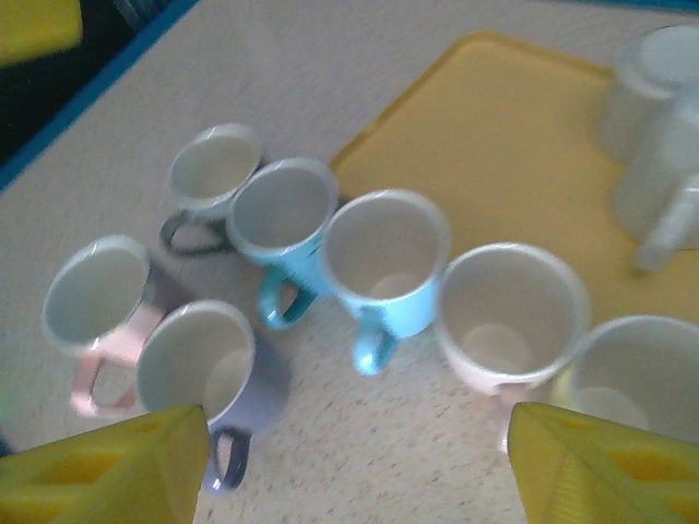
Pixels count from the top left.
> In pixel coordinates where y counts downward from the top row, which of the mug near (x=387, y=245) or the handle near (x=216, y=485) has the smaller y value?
the mug
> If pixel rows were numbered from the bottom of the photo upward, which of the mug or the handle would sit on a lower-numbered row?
the handle
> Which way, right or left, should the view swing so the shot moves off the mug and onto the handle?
left
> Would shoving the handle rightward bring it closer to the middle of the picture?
yes
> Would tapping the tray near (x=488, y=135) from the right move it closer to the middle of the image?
yes
